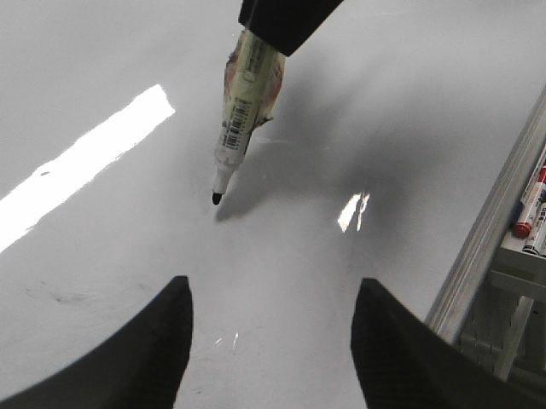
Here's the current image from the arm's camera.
Measured in 3D, the distance from pixel column 148, row 62 to pixel column 242, row 122 is 3.5 inches.
Seen from the camera, pixel column 148, row 62 lies at a depth of 9.8 inches.
Pixel column 433, row 64 has a depth from the camera of 13.1 inches.
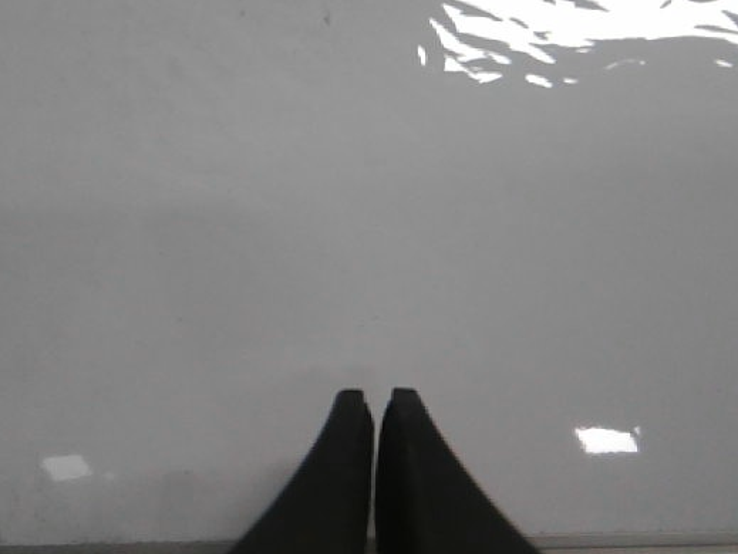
Measured in 3D, the distance from pixel column 688, row 161 to pixel column 148, row 317 is 4.9 inches.
Seen from the camera, pixel column 148, row 317 lies at a depth of 6.2 inches.
Pixel column 270, row 239 has a depth from the camera of 6.2 inches.
